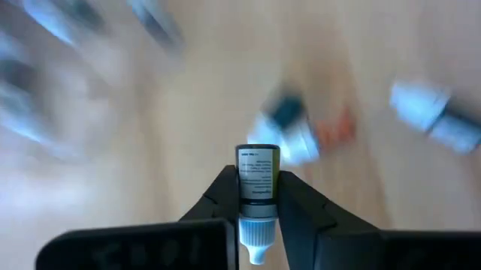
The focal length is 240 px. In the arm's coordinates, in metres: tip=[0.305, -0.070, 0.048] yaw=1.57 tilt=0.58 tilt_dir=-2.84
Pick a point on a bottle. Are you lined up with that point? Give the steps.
Bottle: at (258, 180)
Going straight down, the gripper lands at: (273, 181)
Offset right in the picture ≈ 0.000 m
Offset up in the picture ≈ -0.001 m
Picture right, in the arm's axes = (cos(yaw), sin(yaw)) = (cos(1.57), sin(1.57)) = (0.001, 1.000)
Picture up, in the arm's axes = (-sin(yaw), cos(yaw)) = (-1.000, 0.001)
Move = offset right × picture right + offset up × picture up = 0.000 × (0.001, 1.000) + (-0.001) × (-1.000, 0.001) = (0.001, 0.000) m
New position = tip + move = (0.305, -0.070) + (0.001, 0.000) = (0.306, -0.070) m
Distance to move = √(0.001² + 0.000²) = 0.001 m
Lined up (within 0.02 m)? 0.001 < 0.02, so yes
